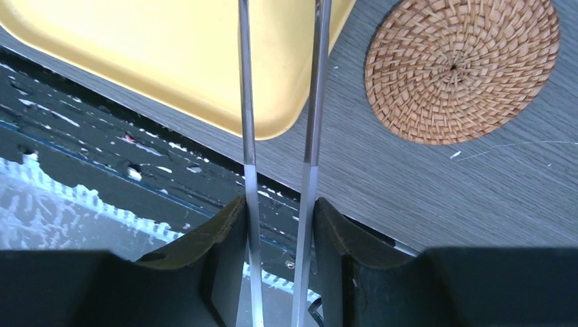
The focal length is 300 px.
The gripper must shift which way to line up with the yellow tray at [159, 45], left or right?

Left

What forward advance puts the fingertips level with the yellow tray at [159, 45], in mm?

111 mm

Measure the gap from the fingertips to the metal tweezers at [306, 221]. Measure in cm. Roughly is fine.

2 cm

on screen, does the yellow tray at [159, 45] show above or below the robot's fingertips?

Above

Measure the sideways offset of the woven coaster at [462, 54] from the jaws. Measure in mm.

109 mm right

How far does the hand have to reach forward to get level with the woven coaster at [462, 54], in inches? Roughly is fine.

3 in

